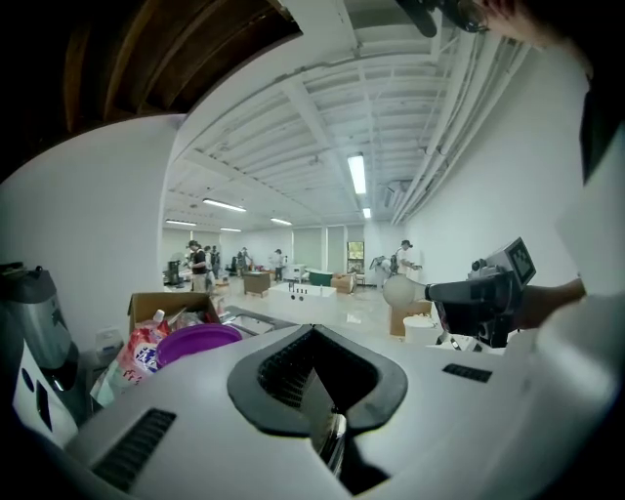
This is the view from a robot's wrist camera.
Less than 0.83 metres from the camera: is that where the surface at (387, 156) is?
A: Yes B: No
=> B
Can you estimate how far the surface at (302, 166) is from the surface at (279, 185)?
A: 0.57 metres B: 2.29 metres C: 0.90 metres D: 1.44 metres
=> C
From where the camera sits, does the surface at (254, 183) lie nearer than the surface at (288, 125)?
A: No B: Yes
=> A
